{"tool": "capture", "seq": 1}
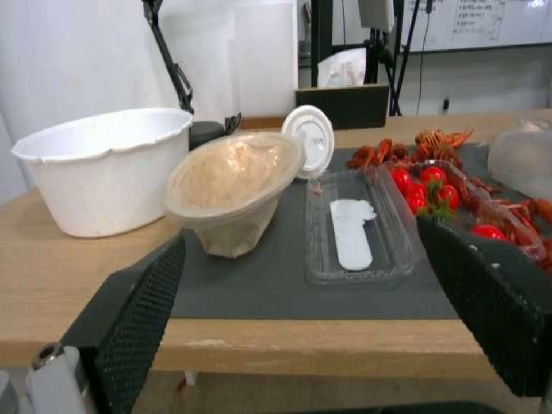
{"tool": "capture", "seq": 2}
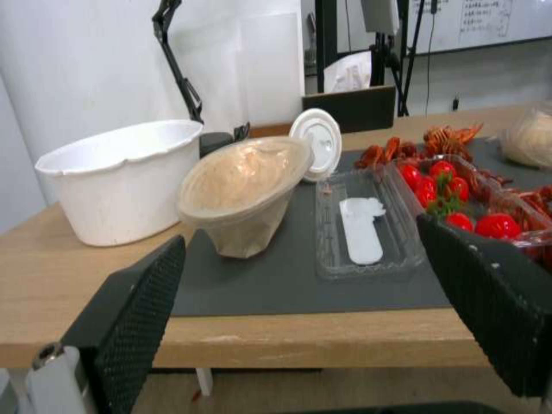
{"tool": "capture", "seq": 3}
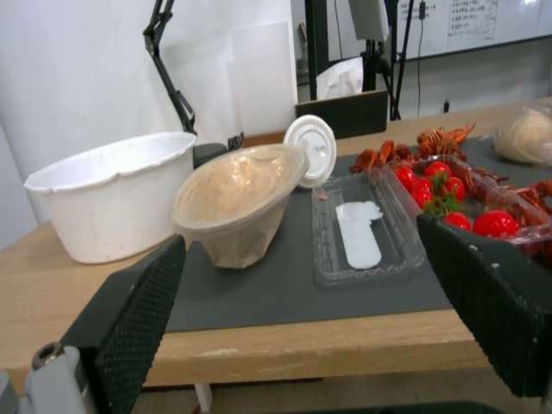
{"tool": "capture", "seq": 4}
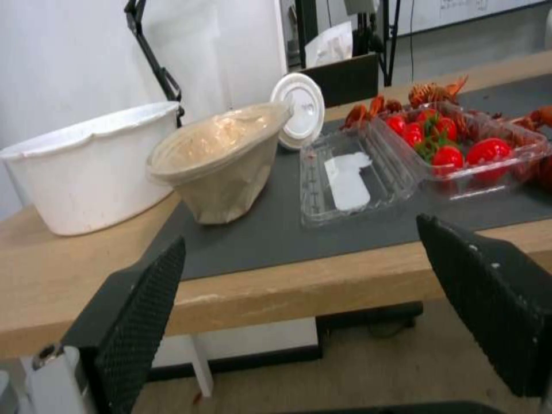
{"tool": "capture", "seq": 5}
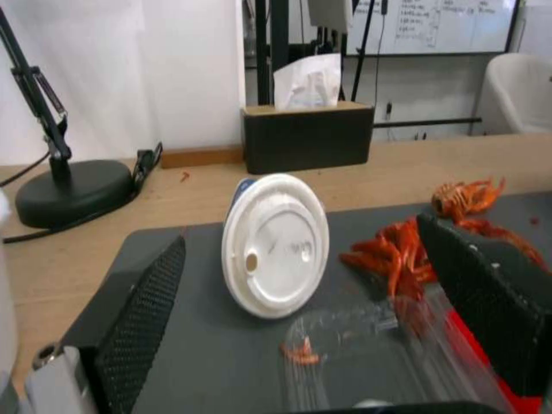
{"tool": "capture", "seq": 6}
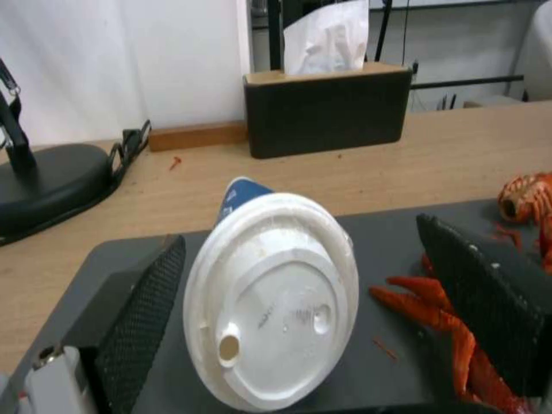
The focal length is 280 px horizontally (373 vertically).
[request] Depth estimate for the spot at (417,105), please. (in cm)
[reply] 258.1 cm.
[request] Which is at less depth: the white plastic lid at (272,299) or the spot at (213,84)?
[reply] The white plastic lid at (272,299) is the nearer one.
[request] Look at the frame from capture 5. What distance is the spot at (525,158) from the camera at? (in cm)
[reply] That's 52.0 cm.
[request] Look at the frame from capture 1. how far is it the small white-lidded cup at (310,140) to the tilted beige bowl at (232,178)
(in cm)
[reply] It comes to 13.7 cm.
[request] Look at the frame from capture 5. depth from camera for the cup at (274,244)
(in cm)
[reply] Approximately 21.1 cm.
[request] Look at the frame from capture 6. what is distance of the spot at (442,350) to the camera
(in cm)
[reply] 17.4 cm, roughly.
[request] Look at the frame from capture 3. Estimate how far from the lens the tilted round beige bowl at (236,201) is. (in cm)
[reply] Approximately 39.0 cm.
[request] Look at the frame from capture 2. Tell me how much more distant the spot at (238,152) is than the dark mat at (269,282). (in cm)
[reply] Something like 13.1 cm.
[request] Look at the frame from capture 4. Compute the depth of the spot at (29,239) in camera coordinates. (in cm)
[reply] 39.3 cm, roughly.
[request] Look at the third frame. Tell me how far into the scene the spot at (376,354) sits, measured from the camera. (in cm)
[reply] The camera is 21.2 cm from the spot at (376,354).
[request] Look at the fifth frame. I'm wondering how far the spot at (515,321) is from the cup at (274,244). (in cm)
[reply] The distance is about 15.3 cm.
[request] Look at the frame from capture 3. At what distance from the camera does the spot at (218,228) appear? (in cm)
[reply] I'd say 24.6 cm.
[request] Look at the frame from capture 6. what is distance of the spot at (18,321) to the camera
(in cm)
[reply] Maybe 21.5 cm.
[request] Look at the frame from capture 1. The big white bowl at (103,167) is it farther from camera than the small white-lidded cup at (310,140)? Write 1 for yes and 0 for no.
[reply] 0
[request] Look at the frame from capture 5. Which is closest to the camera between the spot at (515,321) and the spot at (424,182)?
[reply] The spot at (515,321) is closer to the camera.
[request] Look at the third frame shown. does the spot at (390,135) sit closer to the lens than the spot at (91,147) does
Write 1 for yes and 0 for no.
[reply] 1
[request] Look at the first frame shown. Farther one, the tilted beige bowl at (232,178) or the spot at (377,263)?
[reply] The tilted beige bowl at (232,178) is further away.
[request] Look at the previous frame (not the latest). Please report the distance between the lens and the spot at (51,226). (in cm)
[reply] That's 36.2 cm.
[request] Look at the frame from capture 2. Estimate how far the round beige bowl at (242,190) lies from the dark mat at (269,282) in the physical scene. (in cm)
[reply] My estimate is 14.0 cm.
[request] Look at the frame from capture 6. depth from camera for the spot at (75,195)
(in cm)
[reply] Somewhere near 31.9 cm.
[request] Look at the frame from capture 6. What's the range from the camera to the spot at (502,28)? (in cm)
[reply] The camera is 247.6 cm from the spot at (502,28).
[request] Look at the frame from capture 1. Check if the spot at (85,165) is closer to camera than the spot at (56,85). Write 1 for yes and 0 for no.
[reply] 1
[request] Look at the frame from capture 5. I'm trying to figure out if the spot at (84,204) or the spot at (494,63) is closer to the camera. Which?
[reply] Pretty sure it's the spot at (84,204).
